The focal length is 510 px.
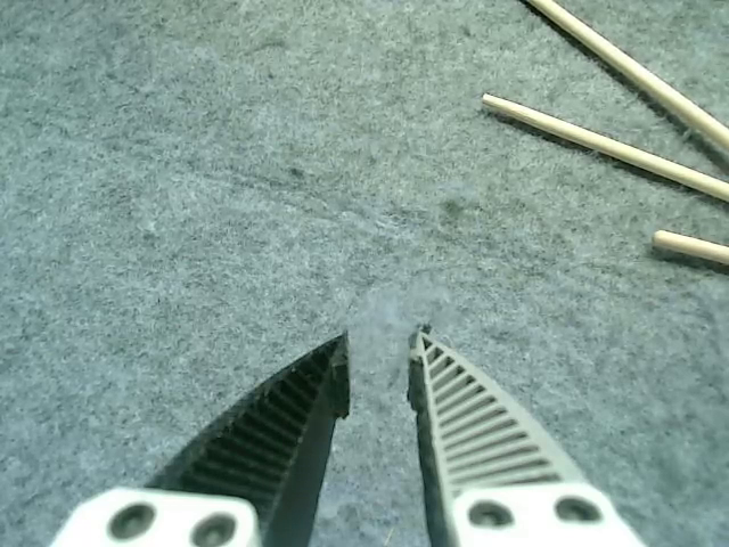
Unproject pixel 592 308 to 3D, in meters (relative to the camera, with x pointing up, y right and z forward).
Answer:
(-0.012, 0.077, 0.173)

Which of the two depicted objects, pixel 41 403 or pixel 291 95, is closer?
pixel 41 403

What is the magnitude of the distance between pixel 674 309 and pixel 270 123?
16.3cm

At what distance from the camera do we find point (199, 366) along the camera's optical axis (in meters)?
0.181

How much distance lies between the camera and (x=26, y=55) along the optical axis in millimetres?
235

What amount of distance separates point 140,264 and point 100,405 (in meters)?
0.052

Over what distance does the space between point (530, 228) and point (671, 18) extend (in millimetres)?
110

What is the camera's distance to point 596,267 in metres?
0.178

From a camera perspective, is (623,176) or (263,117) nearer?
(623,176)

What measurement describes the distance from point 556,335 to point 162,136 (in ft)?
0.562

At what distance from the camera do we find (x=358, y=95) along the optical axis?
210 millimetres

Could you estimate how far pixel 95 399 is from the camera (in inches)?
7.11

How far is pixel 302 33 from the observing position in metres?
0.223

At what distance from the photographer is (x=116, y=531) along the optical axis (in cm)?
7.0

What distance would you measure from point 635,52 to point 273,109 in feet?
0.476

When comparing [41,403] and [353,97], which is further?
[353,97]

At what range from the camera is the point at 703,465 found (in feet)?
0.506

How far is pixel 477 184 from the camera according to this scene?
0.192 m

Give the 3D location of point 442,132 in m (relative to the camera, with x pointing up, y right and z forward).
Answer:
(0.054, 0.031, 0.200)

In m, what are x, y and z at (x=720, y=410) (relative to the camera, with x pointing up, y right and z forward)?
(-0.042, 0.110, 0.158)
